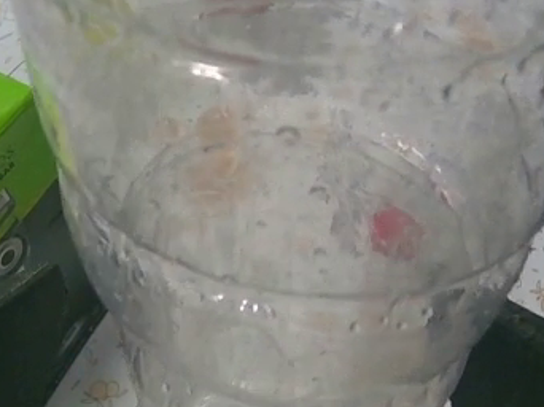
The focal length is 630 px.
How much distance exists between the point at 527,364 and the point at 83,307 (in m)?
0.283

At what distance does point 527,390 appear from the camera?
0.100 meters

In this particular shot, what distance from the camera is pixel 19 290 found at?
121 millimetres

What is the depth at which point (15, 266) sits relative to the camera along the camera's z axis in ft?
0.853

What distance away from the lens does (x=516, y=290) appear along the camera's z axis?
38.0 cm

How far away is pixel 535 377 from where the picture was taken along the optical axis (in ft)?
0.320

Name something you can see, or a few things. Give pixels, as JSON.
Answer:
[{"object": "clear bottle", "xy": [342, 298]}]

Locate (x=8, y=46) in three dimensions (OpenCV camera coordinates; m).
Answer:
(-0.207, -0.123, 0.483)

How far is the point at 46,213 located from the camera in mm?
267

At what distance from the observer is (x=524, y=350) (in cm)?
10.1

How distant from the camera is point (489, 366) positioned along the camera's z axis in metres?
0.117

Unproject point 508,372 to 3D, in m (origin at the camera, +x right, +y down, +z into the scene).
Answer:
(0.041, 0.029, 0.108)
